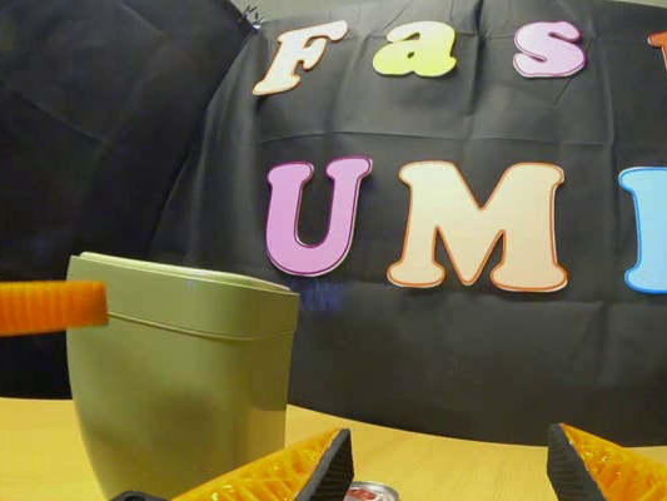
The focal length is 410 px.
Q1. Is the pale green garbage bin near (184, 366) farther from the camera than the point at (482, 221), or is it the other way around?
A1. The point at (482, 221)

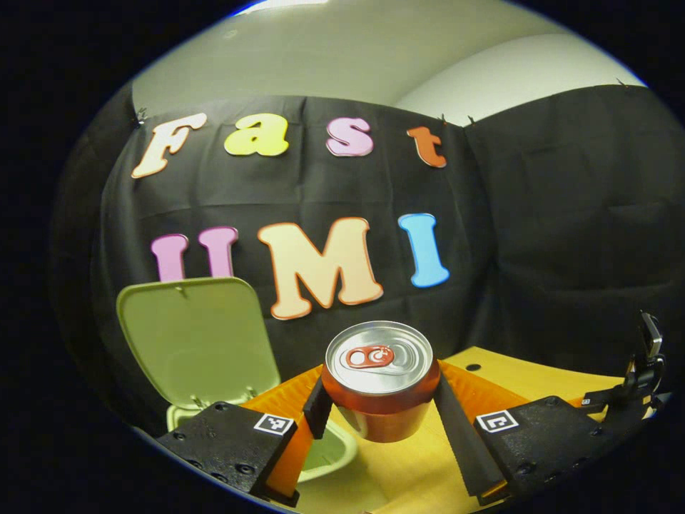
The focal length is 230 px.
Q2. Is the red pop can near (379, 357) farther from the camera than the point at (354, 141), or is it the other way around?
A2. The point at (354, 141)

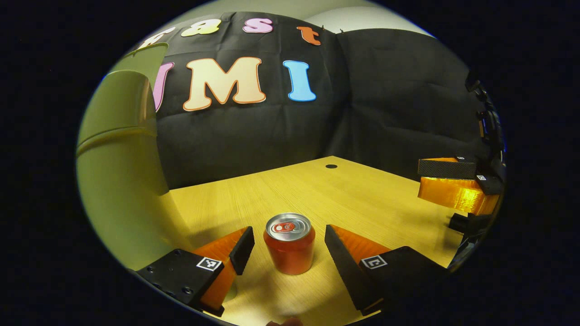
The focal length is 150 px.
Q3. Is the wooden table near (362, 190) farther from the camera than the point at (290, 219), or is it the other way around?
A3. The wooden table near (362, 190)

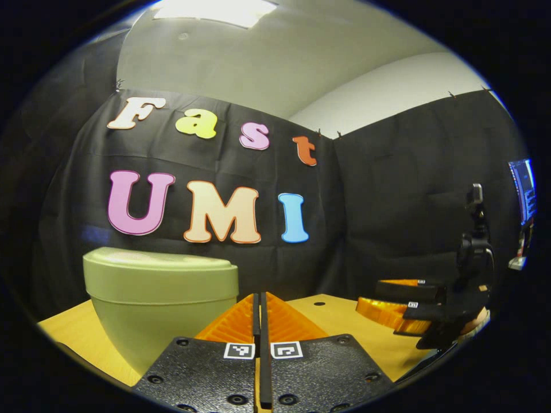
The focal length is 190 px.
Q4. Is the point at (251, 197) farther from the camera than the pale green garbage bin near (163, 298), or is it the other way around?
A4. The point at (251, 197)

